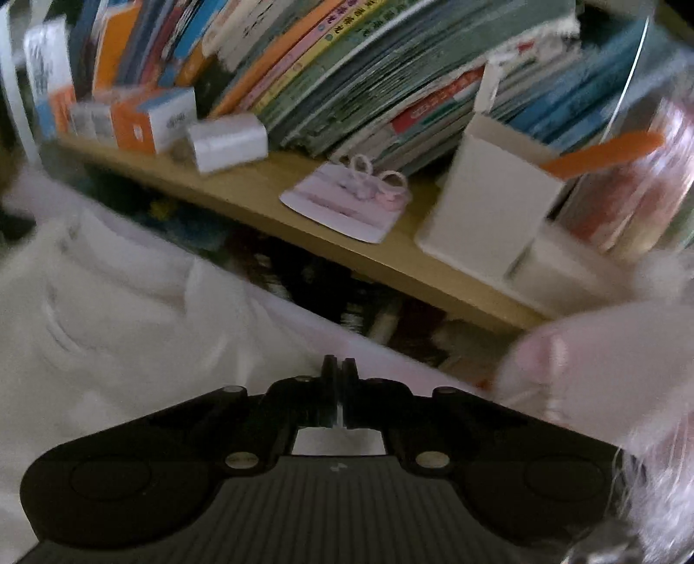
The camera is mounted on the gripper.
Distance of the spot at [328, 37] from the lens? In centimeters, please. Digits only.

14.1

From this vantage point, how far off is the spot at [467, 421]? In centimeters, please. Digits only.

6.6

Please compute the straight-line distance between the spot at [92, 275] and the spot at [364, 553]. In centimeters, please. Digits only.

23.3

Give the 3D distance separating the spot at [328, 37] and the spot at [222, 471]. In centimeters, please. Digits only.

19.6

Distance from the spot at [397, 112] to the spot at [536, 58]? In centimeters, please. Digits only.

8.2

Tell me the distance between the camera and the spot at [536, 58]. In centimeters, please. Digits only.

9.9

